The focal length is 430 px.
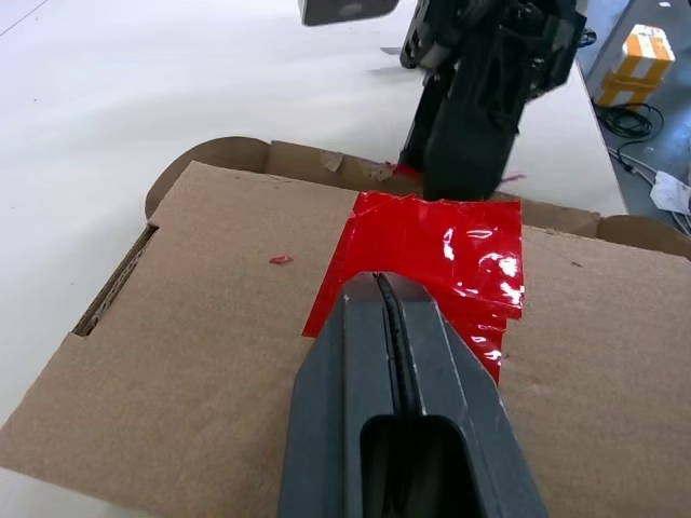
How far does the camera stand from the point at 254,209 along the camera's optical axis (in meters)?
0.129

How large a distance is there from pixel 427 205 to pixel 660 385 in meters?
0.072

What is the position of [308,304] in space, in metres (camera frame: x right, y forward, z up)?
(-0.010, 0.110, -0.012)

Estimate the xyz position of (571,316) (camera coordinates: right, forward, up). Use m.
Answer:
(0.057, 0.107, -0.014)

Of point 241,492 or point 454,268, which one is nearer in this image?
point 241,492

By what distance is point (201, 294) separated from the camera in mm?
112

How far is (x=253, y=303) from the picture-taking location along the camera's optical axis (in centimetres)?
11.0

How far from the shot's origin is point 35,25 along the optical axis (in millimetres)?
339

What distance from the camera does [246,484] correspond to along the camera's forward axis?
0.079 m

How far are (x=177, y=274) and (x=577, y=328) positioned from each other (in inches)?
4.11

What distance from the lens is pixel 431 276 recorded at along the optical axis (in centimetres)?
10.9

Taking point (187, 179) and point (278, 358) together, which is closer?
point (278, 358)

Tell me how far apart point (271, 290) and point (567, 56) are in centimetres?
13.3

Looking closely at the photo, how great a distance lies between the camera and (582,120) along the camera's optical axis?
0.273m

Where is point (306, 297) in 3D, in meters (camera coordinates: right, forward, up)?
(-0.010, 0.111, -0.010)

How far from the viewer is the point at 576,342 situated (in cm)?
10.4

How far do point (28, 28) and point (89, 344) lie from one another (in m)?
0.365

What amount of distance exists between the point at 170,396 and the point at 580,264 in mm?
109

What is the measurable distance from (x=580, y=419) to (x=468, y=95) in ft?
0.342

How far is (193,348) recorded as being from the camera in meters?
0.101

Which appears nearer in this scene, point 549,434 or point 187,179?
point 549,434
